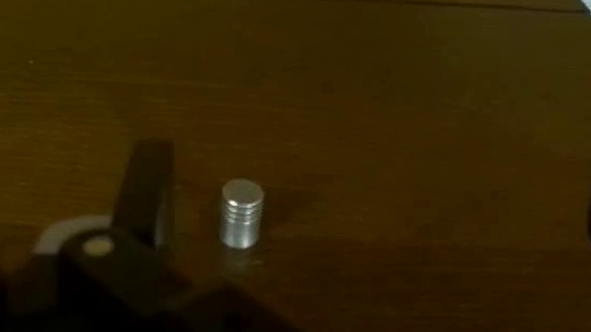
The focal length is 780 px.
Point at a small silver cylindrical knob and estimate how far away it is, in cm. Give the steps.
Location: (240, 216)
Edge pixels: (238, 250), (244, 179)
Apparent span = √((244 - 238)² + (250 - 179)²) = 71 px
Real span ≈ 2.0 cm
Distance = focal length · real span / apparent span = 780 · 2.0 / 71 = 22.0 cm
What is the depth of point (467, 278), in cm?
22.2
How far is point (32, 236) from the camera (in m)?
0.224
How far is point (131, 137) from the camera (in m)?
0.269
